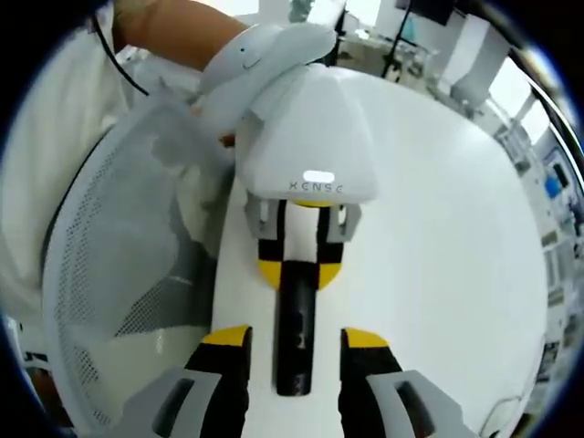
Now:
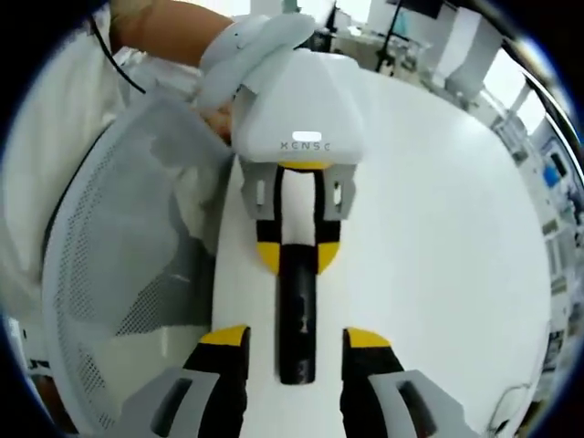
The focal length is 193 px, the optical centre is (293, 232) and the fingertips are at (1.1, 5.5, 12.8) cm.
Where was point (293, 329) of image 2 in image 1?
[291, 344]
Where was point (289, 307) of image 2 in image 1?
[288, 322]
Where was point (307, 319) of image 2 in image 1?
[304, 335]
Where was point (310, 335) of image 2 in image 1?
[308, 349]
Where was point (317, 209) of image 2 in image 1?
[320, 229]
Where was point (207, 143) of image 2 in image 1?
[209, 149]
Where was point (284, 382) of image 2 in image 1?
[280, 394]
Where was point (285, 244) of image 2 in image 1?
[286, 260]
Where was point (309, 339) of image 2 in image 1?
[307, 353]
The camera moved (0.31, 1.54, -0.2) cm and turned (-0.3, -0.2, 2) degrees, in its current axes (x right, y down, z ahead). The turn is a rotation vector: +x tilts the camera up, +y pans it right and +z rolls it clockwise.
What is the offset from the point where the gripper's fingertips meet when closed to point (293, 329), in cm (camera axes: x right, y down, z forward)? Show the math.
In image 1: (291, 344)
Lens distortion: too large to triangulate
Depth by eye ≈ 18.2 cm
Right of the camera ≈ 0.0 cm
Down from the camera ≈ 10.1 cm
Offset = (right, down, depth) - fingertips = (0.0, 10.1, 18.2) - (1.1, 5.5, 12.8) = (-1.1, 4.6, 5.4) cm
Would the fingertips close on that exact spot? no
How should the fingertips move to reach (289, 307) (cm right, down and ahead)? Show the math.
In image 1: (288, 322)
Lens distortion: too large to triangulate
Depth by eye ≈ 19.0 cm
Right of the camera ≈ -0.4 cm
Down from the camera ≈ 7.8 cm
Offset = (right, down, depth) - fingertips = (-0.4, 7.8, 19.0) - (1.1, 5.5, 12.8) = (-1.5, 2.3, 6.2) cm
Would the fingertips close on that exact spot? no
